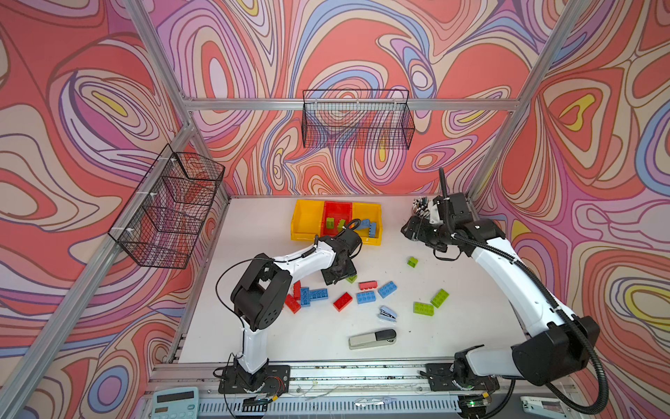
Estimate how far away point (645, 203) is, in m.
0.558
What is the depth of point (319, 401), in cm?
71.3
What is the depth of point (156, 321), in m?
0.794
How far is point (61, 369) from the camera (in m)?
0.513
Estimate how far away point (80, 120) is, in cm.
56.1
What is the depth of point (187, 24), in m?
0.763
